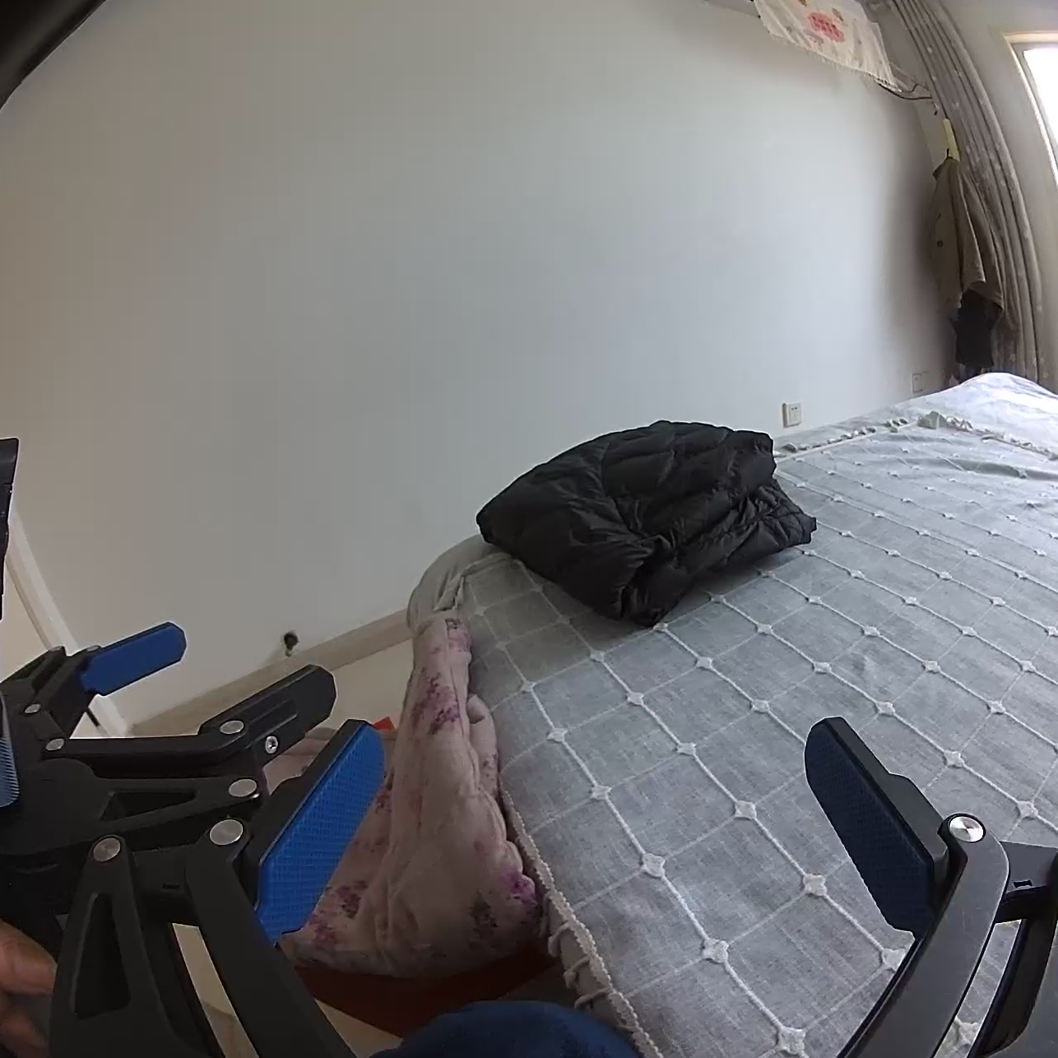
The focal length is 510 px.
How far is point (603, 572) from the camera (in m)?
0.387
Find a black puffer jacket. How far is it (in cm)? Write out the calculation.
Location: (624, 520)
Opposite edges: (540, 574), (772, 451)
Span in the image = sqrt((772 - 540)^2 + (574 - 451)^2) = 263 px
True span ≈ 24.3 cm
Depth = focal length * true span / span in the image = 510 * 24.3 / 263 = 47.1 cm
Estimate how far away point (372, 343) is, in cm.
102.3
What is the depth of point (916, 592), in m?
0.395
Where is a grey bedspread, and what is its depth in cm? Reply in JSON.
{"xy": [1016, 597], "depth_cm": 35.7}
